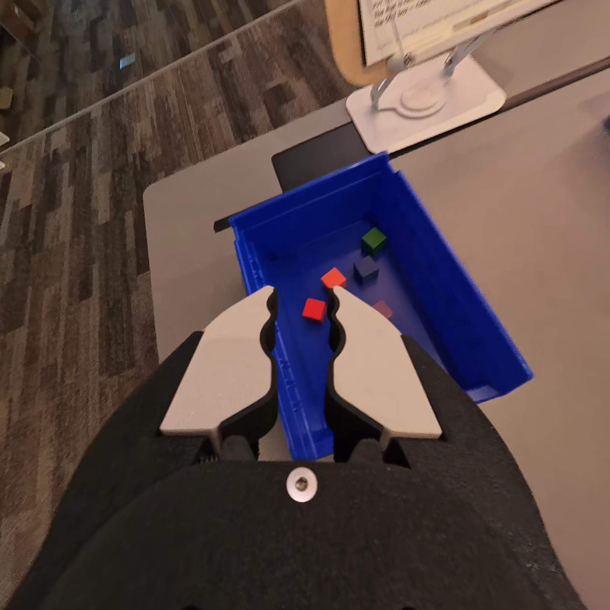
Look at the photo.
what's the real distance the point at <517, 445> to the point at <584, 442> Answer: 0.063 m
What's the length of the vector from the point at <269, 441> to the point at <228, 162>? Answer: 0.499 m
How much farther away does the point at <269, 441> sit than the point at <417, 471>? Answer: 0.272 m
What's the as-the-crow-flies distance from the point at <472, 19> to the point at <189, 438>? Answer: 0.476 m
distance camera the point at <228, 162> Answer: 0.503 m
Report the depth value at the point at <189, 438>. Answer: 0.061 m
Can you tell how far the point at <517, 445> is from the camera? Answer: 0.276 m
